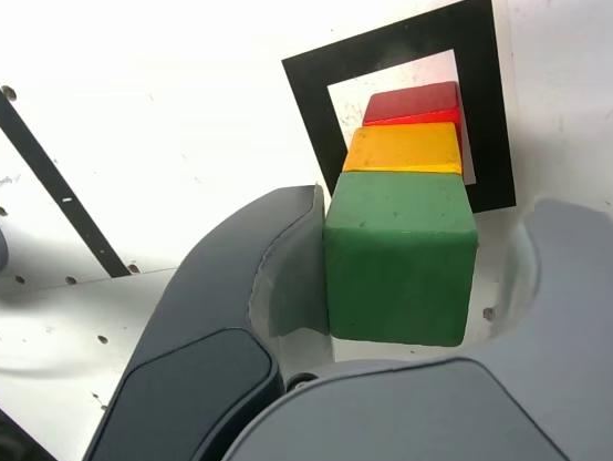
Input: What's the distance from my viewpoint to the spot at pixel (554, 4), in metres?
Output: ~0.173 m.
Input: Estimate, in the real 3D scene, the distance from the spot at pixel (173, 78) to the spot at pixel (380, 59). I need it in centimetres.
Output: ~10.9 cm.
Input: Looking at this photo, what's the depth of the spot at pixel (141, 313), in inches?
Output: ~13.7 in.
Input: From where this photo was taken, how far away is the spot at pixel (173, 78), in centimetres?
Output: ~22.9 cm.
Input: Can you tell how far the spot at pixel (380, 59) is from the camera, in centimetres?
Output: ~20.1 cm.
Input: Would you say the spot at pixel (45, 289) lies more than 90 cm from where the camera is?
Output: No.
